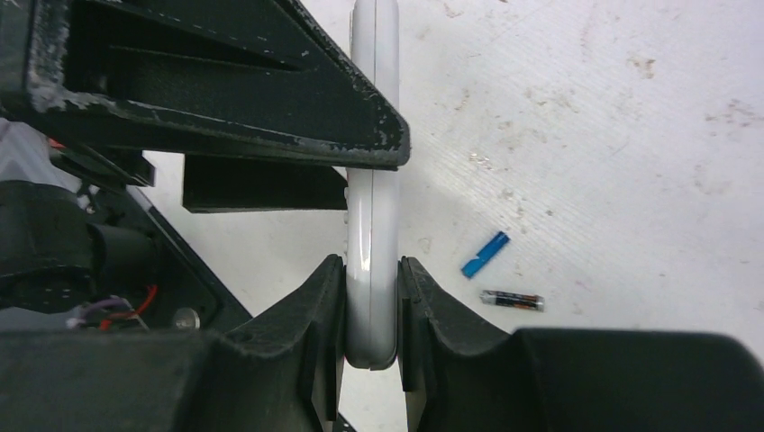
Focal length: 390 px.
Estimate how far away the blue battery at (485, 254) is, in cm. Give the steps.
Actual size ≈ 4.2 cm
Edge pixels: (464, 274), (506, 235)
Apparent size = sqrt((506 - 464)^2 + (274 - 235)^2) = 57 px
Depth = focal length * actual size / apparent size = 390 * 4.2 / 57 = 28.7 cm
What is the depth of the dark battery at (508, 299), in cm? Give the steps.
Actual size ≈ 4.3 cm
Edge pixels: (480, 295), (543, 304)
Apparent size = sqrt((543 - 480)^2 + (304 - 295)^2) = 64 px
Depth = focal length * actual size / apparent size = 390 * 4.3 / 64 = 26.2 cm
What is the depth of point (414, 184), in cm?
32.0
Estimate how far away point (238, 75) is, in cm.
9.6
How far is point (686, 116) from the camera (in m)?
0.270
